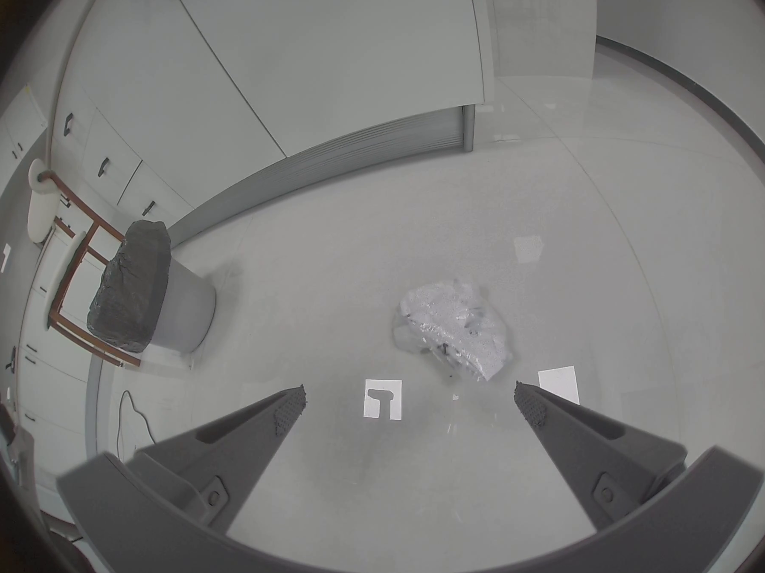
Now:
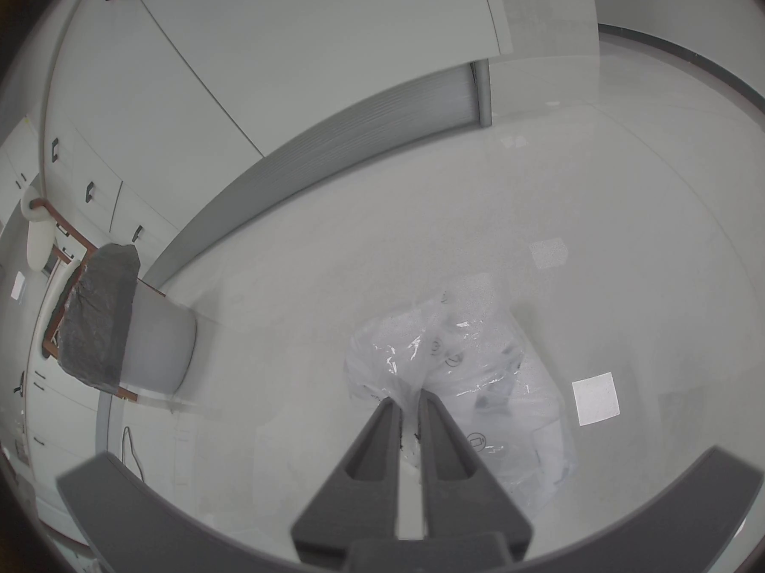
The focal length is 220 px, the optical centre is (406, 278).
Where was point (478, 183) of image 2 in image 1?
[451, 203]
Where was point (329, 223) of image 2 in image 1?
[338, 219]
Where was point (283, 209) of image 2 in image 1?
[294, 199]
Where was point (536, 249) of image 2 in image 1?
[480, 256]
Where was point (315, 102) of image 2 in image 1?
[333, 121]
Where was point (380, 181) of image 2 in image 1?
[380, 189]
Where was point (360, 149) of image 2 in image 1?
[364, 157]
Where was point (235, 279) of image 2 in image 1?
[251, 257]
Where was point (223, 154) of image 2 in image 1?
[247, 150]
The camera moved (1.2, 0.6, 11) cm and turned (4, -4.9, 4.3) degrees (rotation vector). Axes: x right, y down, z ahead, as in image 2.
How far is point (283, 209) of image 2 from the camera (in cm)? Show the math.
Same point in image 1: (294, 199)
Lens distortion: too large to triangulate
Estimated depth ≈ 41.8 cm
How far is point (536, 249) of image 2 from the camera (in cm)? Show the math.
Same point in image 1: (480, 256)
Lens distortion: too large to triangulate
Estimated depth ≈ 17.2 cm
